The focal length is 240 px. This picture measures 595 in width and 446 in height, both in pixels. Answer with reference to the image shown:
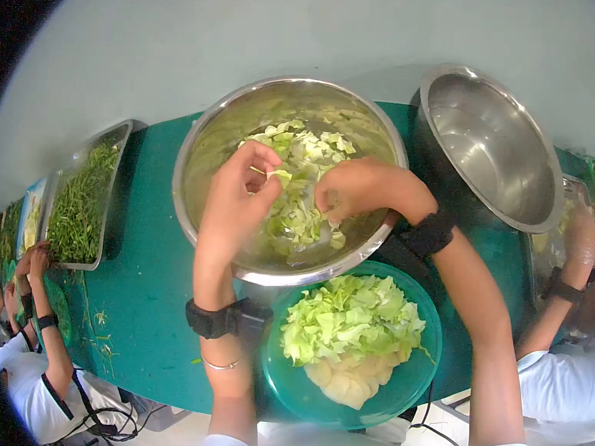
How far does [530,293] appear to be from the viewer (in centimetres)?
28.6

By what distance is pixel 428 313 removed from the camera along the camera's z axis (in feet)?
0.857

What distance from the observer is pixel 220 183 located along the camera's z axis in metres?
0.207

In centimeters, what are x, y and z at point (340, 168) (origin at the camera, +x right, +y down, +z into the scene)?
(5.1, -6.7, 27.7)

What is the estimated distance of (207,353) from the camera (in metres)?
0.247

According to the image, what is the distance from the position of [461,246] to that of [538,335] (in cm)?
34.1

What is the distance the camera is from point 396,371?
0.289 metres

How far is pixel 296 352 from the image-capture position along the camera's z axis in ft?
0.907

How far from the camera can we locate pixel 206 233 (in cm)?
20.4

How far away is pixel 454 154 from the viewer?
0.393 metres

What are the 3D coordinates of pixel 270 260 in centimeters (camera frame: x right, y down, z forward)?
(-3.9, 5.3, 33.6)

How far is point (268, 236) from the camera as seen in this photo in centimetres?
33.8

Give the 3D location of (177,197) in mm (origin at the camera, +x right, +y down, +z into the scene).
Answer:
(-153, -33, 271)
